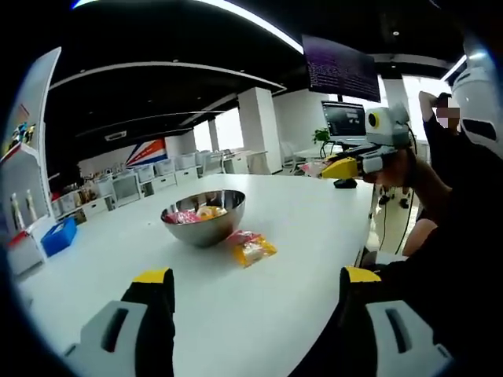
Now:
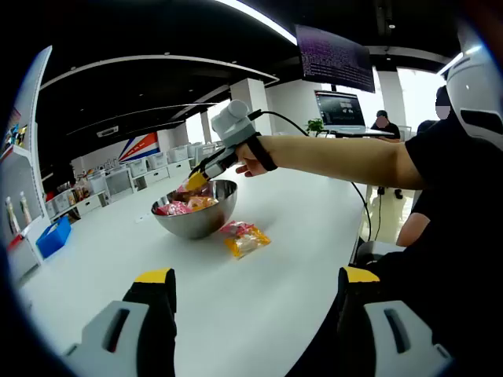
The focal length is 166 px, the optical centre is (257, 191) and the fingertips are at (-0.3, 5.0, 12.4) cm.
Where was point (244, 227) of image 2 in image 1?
[251, 236]
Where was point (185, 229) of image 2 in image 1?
[194, 237]
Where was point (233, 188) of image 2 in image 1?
[241, 199]
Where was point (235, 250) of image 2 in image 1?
[242, 259]
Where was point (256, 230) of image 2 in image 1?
[263, 240]
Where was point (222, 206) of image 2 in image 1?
[231, 215]
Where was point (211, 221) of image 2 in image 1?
[219, 231]
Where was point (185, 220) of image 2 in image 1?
[194, 228]
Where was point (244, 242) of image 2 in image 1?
[251, 251]
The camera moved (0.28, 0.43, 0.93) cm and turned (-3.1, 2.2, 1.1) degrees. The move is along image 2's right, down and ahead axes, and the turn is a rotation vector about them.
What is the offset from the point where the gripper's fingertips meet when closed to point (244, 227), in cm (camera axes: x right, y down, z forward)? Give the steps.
Match in image 1: (251, 236)
Lens distortion: small
Without the rotation = (251, 236) rotated by (3.1, -2.2, -1.1) degrees = (245, 227)
Disparity in x = 245 − 244 = 1 px, too small to triangulate
Depth ≈ 32.7 cm
Right of the camera = (x − centre x) × depth ÷ focal length = (244 − 257) × 32.7 ÷ 166 = -2.6 cm
Down from the camera = (y − centre y) × depth ÷ focal length = (227 − 191) × 32.7 ÷ 166 = 7.1 cm
Offset = (right, down, depth) − fingertips = (-2.6, 7.1, 32.7) − (-0.3, 5.0, 12.4) = (-2.3, 2.1, 20.3) cm
Between the fingers? no
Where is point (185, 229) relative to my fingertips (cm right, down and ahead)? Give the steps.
Match in image 1: (194, 237)
Lens distortion: small
Without the rotation = (194, 237) rotated by (3.1, -2.2, -1.1) degrees = (188, 229)
Disparity in x = 188 − 185 = 3 px, too small to triangulate
Depth ≈ 27.4 cm
Right of the camera ≈ -12.9 cm
Down from the camera ≈ 6.9 cm
Offset = (right, down, depth) − fingertips = (-12.9, 6.9, 27.4) − (-0.3, 5.0, 12.4) = (-12.6, 1.9, 15.0) cm
Between the fingers? no
